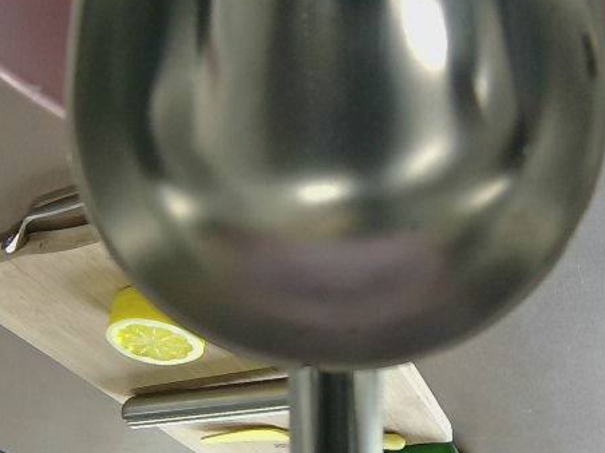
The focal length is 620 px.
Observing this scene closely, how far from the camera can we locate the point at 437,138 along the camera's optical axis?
0.305 ft

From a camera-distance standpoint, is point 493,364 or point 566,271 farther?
point 493,364

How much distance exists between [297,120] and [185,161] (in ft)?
0.063

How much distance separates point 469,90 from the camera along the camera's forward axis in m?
0.093

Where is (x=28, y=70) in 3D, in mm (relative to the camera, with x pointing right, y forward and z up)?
(-64, 143, 37)

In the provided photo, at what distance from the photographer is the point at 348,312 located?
101mm

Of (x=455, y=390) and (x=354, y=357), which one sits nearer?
(x=354, y=357)

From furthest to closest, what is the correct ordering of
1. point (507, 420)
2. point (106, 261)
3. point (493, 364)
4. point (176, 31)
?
point (507, 420) > point (493, 364) > point (106, 261) > point (176, 31)

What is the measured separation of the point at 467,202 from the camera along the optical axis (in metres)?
0.098

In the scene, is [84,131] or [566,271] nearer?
[84,131]

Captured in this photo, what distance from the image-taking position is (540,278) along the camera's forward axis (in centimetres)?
11.1

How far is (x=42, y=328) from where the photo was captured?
0.408 metres

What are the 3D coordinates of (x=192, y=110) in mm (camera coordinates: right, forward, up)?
(-17, 92, 17)

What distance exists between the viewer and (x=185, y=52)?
0.295ft

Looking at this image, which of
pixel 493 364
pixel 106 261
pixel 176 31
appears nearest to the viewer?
pixel 176 31

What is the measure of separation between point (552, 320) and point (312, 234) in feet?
1.104

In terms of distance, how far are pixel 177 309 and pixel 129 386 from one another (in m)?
0.394

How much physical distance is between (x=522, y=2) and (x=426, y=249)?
40mm

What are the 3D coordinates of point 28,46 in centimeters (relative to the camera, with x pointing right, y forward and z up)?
(-6.4, 14.4, 4.2)

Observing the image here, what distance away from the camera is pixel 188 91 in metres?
0.092

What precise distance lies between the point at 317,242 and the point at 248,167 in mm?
16

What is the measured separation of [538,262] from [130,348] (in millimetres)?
315

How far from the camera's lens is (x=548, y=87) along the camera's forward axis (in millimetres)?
101
